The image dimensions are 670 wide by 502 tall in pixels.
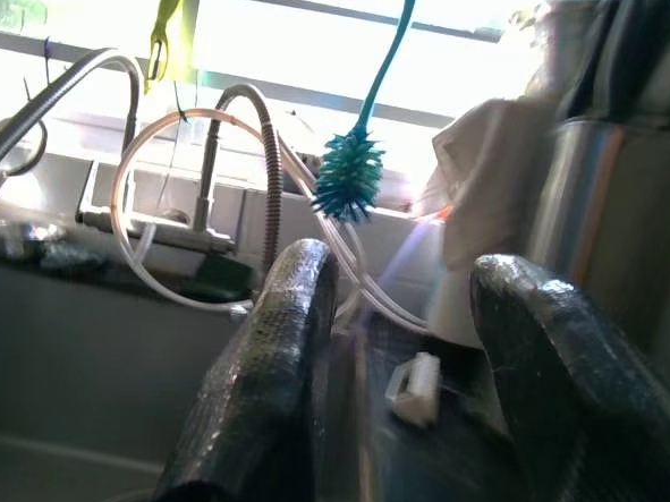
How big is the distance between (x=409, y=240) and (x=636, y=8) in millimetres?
299

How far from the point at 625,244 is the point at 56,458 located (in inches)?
25.57

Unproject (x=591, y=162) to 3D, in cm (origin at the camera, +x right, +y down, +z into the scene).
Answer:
(17.1, -5.9, 29.8)

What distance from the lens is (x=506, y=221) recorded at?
399mm

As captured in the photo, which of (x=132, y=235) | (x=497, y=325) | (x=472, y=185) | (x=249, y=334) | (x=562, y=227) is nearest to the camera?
(x=249, y=334)

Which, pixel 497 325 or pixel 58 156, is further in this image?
pixel 58 156

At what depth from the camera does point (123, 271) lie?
21.59 inches

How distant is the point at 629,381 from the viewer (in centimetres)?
5.6

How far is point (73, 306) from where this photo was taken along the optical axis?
21.23 inches

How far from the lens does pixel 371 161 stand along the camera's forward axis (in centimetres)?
40.7

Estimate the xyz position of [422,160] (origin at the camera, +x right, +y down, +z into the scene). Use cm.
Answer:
(11.0, -11.4, 56.5)

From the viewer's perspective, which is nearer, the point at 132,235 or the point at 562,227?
the point at 562,227

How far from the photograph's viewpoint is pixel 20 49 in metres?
0.56

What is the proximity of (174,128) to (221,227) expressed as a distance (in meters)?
0.12

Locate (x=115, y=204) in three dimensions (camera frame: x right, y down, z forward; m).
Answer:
(-0.251, -0.053, 0.518)

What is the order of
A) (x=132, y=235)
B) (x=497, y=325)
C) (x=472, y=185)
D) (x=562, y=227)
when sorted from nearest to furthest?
(x=497, y=325), (x=562, y=227), (x=472, y=185), (x=132, y=235)

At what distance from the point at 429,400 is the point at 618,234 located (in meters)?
0.18

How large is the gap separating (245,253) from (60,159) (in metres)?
0.26

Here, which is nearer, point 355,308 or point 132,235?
point 355,308

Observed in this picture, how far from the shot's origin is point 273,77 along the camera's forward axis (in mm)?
612

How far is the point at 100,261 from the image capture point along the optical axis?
21.50 inches

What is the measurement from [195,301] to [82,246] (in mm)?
166

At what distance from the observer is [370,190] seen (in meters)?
0.40
